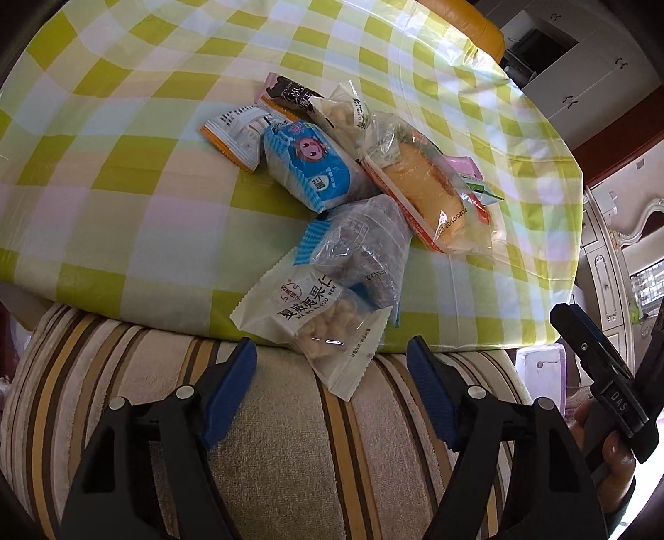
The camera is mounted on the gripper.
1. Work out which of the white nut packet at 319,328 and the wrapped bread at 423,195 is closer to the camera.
The white nut packet.
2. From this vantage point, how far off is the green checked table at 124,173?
Around 12.6 centimeters.
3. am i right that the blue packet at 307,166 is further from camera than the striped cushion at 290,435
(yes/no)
Yes.
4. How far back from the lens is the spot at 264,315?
Around 13.6 centimeters.
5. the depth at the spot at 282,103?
Around 19.3 centimeters.
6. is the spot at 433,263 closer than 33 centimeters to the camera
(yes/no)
Yes.
